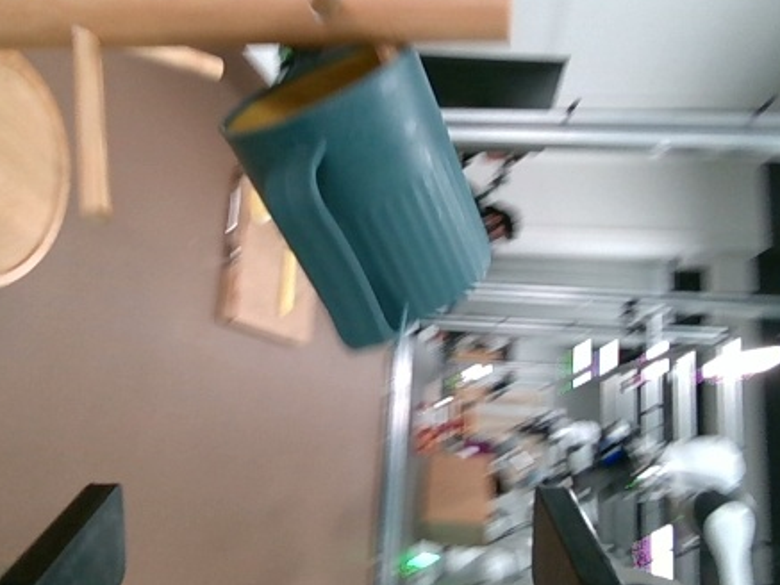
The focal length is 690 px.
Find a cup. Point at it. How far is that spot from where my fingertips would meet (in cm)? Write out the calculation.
Where the fingertips would meet: at (333, 499), depth ≈ 16.4 cm
Cup: at (345, 150), depth ≈ 21.3 cm
Forward = object depth - fingertip depth = 21.3 - 16.4 = 4.9 cm
Right of the fingertips ≈ 0.1 cm
Down from the fingertips ≈ -8.9 cm
Total distance = √(forward² + right² + down²) = √(4.9² + 0.1² + (-8.9)²) = 10.2 cm
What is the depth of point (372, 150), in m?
0.21
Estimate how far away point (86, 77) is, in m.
0.24
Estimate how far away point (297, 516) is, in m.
1.10
